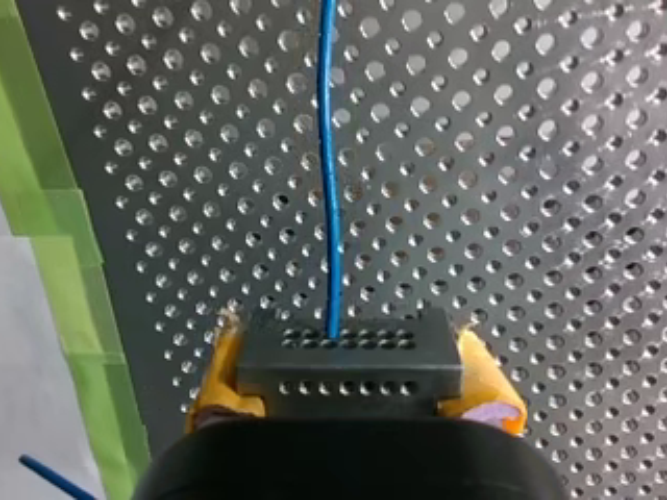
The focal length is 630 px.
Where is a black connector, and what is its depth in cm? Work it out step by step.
Position in the image: (349, 361)
Endpoints: (238, 363), (459, 363)
Span in pixels = 459 - 238 = 221 px
True span ~ 4.1 cm
Distance from the camera = focal length * true span / span in pixels = 630 * 4.1 / 221 = 11.7 cm
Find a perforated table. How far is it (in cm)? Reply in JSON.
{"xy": [570, 209], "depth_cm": 32.3}
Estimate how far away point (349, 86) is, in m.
0.312
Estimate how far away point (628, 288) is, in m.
0.336
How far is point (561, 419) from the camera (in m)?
0.375
